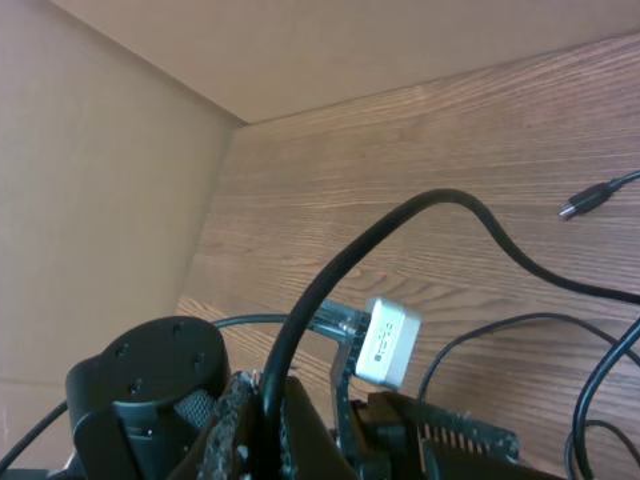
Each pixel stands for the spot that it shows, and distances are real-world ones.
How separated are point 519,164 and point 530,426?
239mm

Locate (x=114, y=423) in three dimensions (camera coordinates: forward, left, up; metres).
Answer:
(0.159, 0.079, -0.071)

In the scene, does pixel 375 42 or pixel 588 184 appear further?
pixel 375 42

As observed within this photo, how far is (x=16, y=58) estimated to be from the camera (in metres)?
0.671

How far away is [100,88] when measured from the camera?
0.760 meters

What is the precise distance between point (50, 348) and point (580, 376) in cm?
79.0

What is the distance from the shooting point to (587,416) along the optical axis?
344 millimetres

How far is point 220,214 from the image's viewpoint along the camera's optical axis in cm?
86.0

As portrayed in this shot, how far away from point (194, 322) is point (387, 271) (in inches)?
13.64

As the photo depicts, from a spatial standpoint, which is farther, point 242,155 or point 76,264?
point 242,155

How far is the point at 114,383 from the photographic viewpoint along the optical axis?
0.552ft

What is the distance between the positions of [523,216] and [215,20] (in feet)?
1.475

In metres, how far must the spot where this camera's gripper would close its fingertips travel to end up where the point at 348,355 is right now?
0.122

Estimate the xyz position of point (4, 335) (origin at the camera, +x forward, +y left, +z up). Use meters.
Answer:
(0.687, 0.540, -0.164)

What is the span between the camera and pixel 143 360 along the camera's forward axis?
179 millimetres

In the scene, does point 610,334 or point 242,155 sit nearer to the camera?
point 610,334

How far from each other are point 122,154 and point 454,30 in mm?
618

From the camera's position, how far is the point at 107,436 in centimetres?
15.8

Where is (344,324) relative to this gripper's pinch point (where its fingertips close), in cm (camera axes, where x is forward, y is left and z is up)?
(12.1, -2.1, -0.7)

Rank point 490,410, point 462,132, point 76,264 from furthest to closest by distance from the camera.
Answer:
point 76,264 > point 462,132 > point 490,410

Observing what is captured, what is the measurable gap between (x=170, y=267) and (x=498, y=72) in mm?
674

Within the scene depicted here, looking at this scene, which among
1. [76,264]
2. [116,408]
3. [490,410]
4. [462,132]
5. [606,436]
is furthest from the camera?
[76,264]

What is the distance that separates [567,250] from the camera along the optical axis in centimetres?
39.0

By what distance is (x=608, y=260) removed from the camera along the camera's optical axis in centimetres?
36.7

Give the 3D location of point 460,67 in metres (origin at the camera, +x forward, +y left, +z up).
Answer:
(0.523, -0.163, 0.203)

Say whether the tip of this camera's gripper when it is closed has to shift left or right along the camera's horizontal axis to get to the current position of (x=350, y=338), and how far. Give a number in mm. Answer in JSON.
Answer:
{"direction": "right", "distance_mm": 24}

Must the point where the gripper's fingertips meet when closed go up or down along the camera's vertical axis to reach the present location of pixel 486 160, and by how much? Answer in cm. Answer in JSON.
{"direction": "up", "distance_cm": 11.8}
